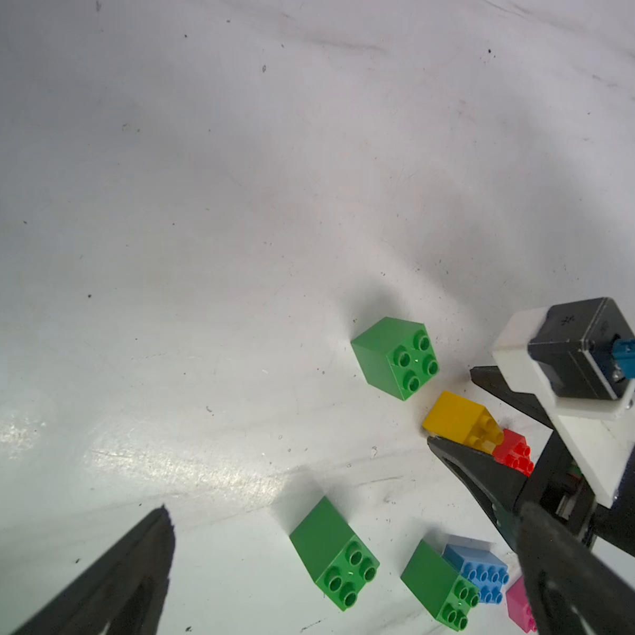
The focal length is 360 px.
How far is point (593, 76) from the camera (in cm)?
32.2
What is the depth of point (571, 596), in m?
0.065
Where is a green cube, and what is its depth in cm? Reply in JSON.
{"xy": [338, 561], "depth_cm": 19.6}
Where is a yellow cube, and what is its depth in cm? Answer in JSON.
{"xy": [458, 419], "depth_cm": 25.3}
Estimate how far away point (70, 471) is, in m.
0.163
